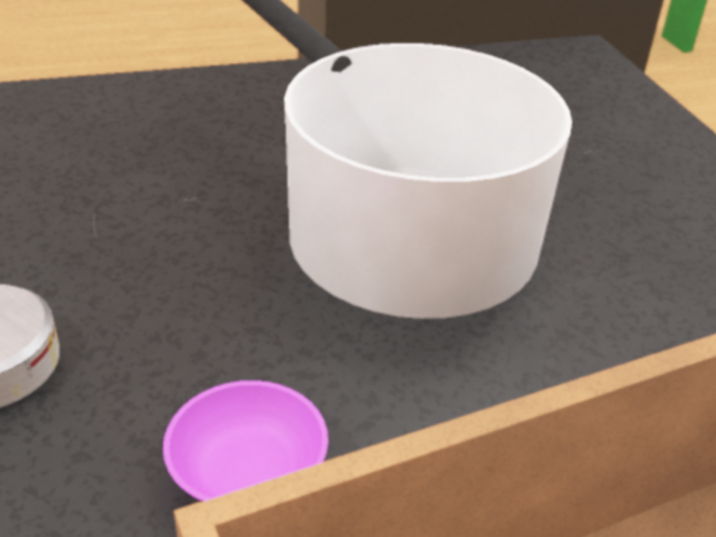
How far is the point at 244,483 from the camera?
49.0 cm

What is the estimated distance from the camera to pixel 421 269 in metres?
0.58

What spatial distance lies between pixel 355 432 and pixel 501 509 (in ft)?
0.43

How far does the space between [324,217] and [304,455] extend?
0.17 metres

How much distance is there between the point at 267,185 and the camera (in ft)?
2.40

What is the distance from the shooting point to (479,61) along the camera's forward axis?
0.69 m

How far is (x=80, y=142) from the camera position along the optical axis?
772mm

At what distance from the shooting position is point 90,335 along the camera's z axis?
22.93 inches

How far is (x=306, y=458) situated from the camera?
0.50 metres

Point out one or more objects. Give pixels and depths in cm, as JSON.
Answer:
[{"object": "pot", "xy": [417, 133], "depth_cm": 73.7}, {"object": "bowl", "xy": [242, 438], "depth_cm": 51.5}]

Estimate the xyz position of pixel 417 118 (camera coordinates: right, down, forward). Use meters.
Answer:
(0.049, -0.125, 0.729)

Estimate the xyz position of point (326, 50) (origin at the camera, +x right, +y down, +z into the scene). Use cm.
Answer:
(-2.4, -16.8, 67.5)

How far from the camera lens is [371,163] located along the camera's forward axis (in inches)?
29.43
